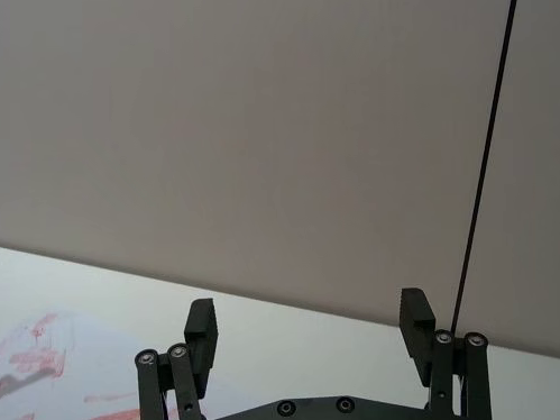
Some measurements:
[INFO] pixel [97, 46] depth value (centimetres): 43.9
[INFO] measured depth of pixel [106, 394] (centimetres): 38.8
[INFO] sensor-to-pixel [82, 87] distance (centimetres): 46.6
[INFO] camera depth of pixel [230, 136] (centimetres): 43.5
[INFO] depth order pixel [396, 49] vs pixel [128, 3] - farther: pixel [128, 3]
